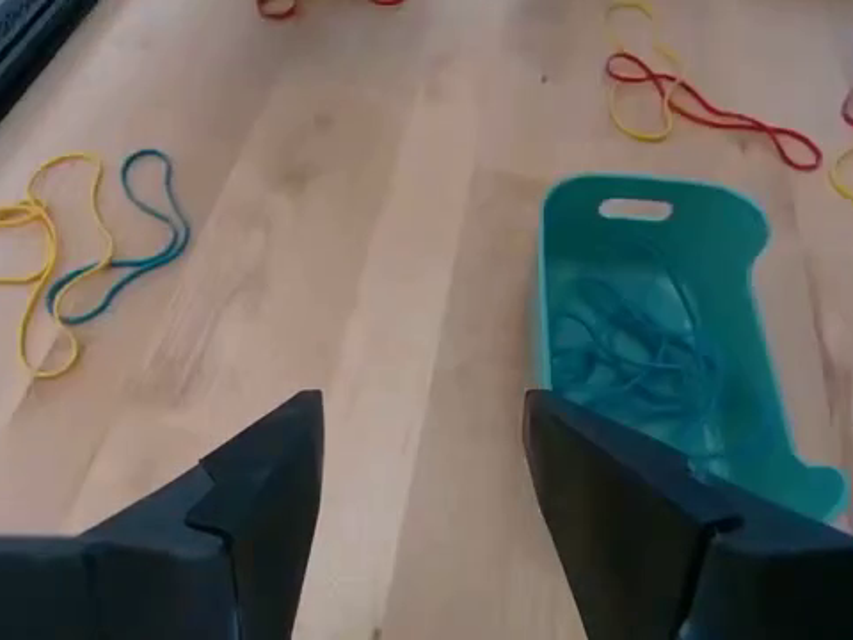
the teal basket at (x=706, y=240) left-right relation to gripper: right
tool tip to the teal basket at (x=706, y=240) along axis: 17.9 cm
